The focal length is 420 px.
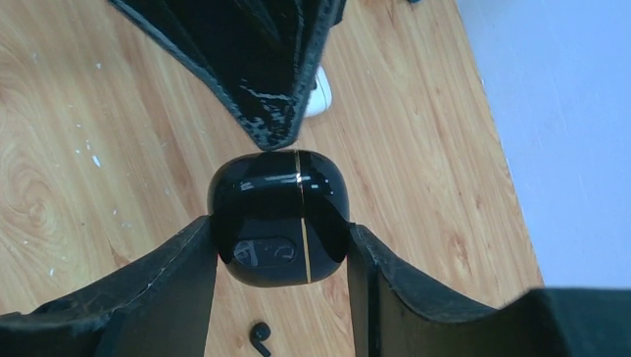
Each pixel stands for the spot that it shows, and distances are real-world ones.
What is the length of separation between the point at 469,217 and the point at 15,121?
0.48 meters

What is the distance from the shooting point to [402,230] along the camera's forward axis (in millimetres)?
457

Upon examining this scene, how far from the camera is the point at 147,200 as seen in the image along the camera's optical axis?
1.006 feet

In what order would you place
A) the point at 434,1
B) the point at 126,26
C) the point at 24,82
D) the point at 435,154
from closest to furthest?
the point at 24,82 → the point at 126,26 → the point at 435,154 → the point at 434,1

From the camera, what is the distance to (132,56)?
1.028ft

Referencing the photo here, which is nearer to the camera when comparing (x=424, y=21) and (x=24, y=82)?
(x=24, y=82)

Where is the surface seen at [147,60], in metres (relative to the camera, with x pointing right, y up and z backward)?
(-0.130, 0.091, -0.320)

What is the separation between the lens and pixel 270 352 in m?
0.35

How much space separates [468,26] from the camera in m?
0.57

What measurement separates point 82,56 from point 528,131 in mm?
518

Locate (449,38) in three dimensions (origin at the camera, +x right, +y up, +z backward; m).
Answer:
(0.173, 0.181, -0.551)

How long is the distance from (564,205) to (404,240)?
250 mm

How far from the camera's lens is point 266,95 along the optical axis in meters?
0.11

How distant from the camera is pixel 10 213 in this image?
0.26 m

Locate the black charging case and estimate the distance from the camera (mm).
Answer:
[278, 199], 123 mm

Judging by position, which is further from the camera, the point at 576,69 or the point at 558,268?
the point at 558,268

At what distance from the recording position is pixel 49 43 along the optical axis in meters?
0.28

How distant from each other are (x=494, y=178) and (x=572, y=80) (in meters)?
0.15
